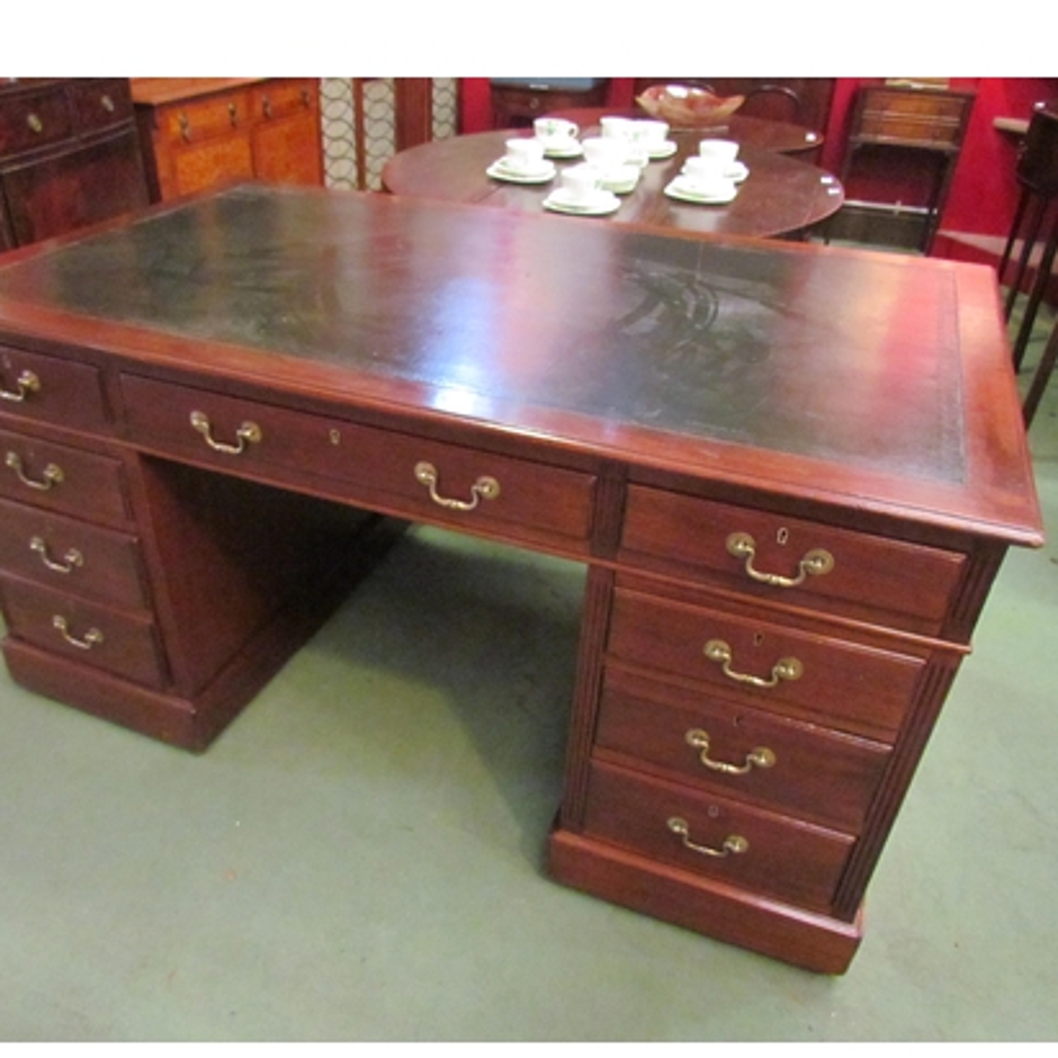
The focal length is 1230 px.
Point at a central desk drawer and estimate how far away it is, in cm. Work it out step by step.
Pixel: (364, 464)
Endpoints: (127, 408), (590, 516)
Span in the image = √((590 − 127)² + (516 − 408)²) = 475 px
Actual span ≈ 60.0 cm
Distance = focal length × actual span / span in the image = 1230 × 60.0 / 475 = 155.4 cm
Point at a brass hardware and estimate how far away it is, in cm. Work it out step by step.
Pixel: (778, 580)
Endpoints: (729, 552), (830, 572)
Span in the image = √((830 − 729)² + (572 − 552)²) = 103 px
Actual span ≈ 11.4 cm
Distance = focal length × actual span / span in the image = 1230 × 11.4 / 103 = 136.1 cm
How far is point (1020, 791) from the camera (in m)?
1.98
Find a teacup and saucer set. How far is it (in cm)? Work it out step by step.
Pixel: (709, 173)
Endpoints: (670, 196), (734, 155)
Span in the image = √((734 − 670)² + (196 − 155)²) = 76 px
Actual span ≈ 15.3 cm
Distance = focal length × actual span / span in the image = 1230 × 15.3 / 76 = 247.6 cm
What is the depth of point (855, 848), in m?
1.57
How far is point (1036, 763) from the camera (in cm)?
203.4
